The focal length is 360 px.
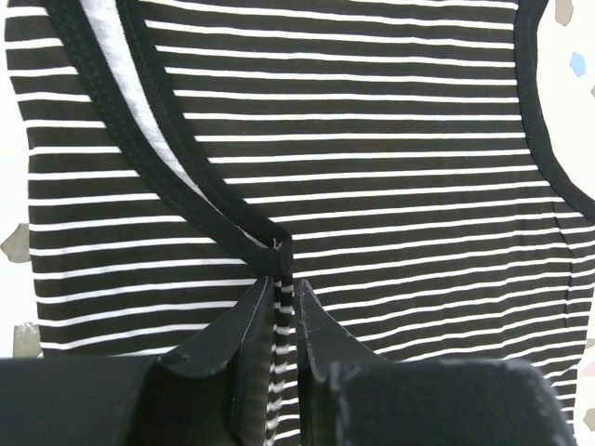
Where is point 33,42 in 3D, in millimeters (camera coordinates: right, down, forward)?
(-108, -73, 143)

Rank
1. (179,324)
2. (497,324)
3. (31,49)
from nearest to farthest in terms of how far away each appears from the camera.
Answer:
(31,49) < (179,324) < (497,324)

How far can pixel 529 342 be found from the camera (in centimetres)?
24.3

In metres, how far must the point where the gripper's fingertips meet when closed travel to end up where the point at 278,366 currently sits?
0.059

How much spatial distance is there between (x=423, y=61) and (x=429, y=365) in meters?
0.196

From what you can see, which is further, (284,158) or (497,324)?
(497,324)

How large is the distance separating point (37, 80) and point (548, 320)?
1.050 feet

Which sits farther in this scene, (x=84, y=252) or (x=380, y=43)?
(x=380, y=43)

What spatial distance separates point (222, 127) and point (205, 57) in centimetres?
3.2

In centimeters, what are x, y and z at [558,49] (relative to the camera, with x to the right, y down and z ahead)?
(14.9, -10.3, 20.9)

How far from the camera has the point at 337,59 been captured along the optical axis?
0.182 metres

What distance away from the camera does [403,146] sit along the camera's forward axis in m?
0.195

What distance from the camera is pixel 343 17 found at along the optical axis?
0.590 feet

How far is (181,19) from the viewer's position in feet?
0.524

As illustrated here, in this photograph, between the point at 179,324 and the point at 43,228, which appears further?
the point at 179,324

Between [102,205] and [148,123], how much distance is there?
43 mm

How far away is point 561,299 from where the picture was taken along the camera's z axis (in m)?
0.245

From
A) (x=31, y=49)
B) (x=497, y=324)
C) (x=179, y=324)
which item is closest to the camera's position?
(x=31, y=49)

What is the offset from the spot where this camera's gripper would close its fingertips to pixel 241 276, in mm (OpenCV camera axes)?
(-23, 1, 36)

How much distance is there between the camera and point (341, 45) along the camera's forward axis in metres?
0.181

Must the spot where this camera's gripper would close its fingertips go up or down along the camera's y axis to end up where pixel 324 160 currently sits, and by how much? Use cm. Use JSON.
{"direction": "up", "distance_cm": 5.8}

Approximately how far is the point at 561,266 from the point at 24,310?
30.5 cm

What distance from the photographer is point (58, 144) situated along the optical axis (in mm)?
155

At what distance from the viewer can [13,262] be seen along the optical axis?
148 millimetres

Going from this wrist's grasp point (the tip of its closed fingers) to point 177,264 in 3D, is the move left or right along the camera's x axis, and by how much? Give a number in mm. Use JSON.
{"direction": "left", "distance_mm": 53}

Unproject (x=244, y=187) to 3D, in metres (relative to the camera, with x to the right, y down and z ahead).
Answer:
(-0.029, -0.019, 0.179)

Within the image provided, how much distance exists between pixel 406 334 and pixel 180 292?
0.425 feet
